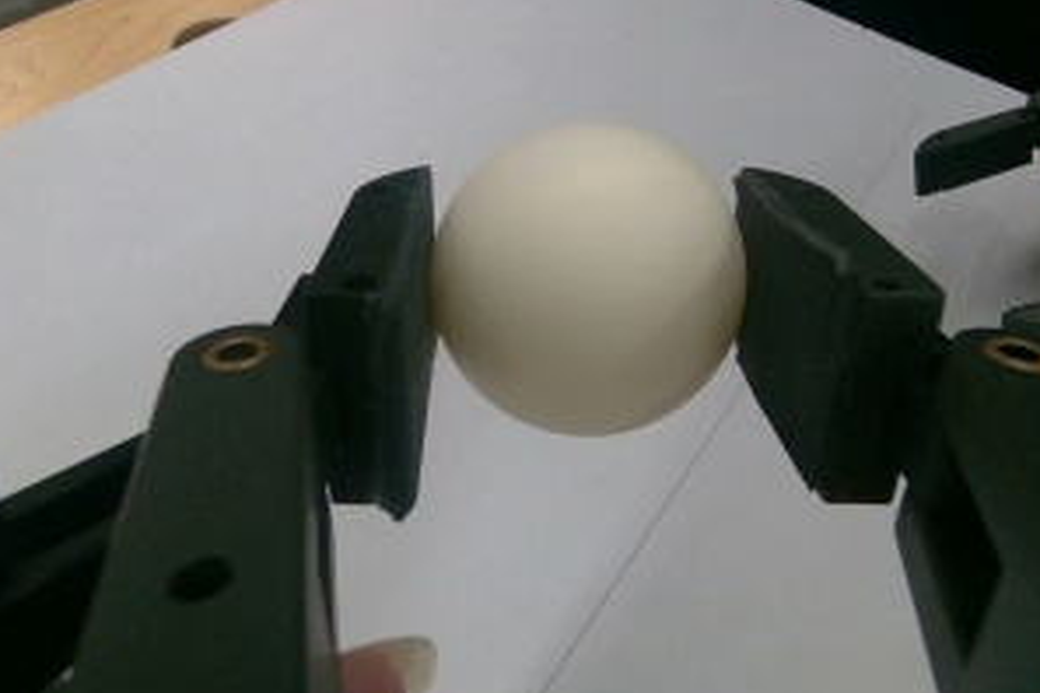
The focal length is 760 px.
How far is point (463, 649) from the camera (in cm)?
20.4
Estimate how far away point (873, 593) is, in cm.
22.8
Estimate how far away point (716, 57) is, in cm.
41.1
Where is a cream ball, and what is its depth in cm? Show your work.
Location: (590, 267)
Opposite edges: (448, 349), (727, 210)
Apparent size = √((727 - 448)² + (349 - 210)²) = 312 px
Real size ≈ 4.4 cm
Depth = focal length × real size / apparent size = 760 × 4.4 / 312 = 10.7 cm
